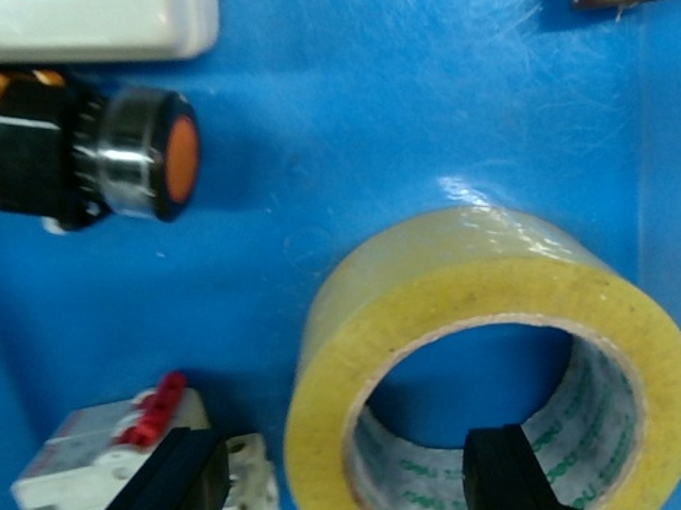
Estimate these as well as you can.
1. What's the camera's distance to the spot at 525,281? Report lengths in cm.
Around 13.5 cm.
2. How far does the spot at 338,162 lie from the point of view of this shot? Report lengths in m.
Around 0.170 m.
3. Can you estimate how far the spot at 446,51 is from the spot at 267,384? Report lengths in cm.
Around 12.3 cm.
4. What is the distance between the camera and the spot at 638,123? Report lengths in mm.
Around 164 mm.
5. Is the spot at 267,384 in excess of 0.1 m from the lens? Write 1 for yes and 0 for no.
1
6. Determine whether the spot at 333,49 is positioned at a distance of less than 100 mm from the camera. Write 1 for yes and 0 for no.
0
